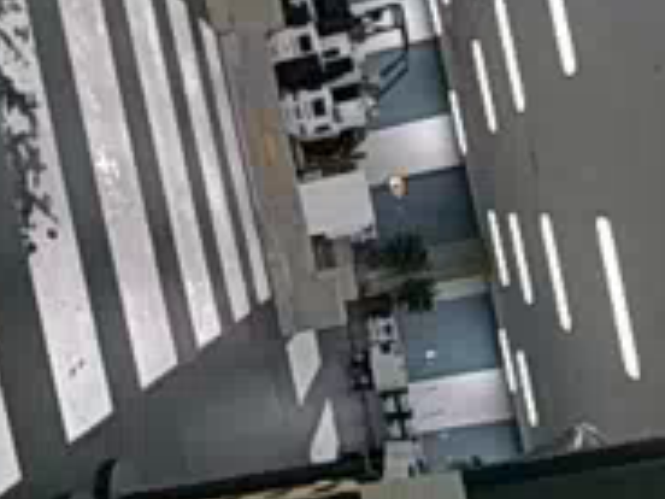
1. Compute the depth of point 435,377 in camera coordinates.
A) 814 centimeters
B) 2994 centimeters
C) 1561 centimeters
C
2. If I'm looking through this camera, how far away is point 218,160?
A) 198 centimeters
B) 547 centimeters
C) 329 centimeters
B
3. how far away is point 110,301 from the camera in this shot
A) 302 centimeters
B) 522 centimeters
A
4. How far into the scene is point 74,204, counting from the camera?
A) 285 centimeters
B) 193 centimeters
A
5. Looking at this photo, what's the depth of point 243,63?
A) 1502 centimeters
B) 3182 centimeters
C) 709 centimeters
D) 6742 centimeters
C
